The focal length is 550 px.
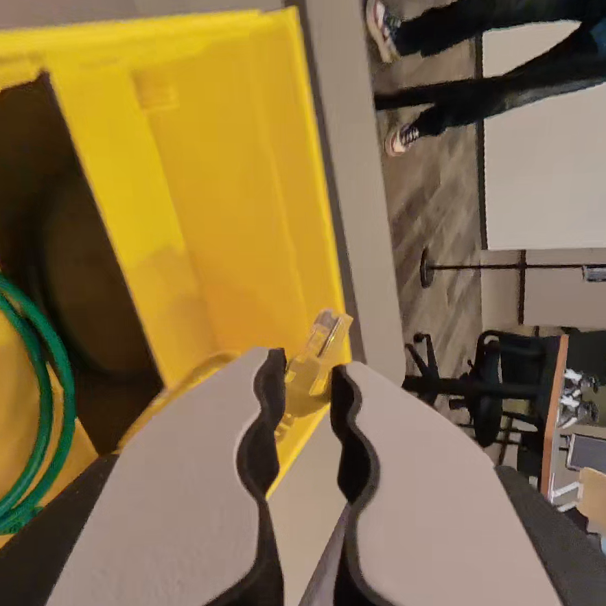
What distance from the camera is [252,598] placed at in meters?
0.06

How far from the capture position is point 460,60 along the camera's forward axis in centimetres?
409.4

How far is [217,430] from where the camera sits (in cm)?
9.7

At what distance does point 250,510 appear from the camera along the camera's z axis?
0.08 m

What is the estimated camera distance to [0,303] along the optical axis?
0.25 m

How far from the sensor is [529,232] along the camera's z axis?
15.975ft

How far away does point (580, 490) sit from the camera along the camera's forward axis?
8.045ft
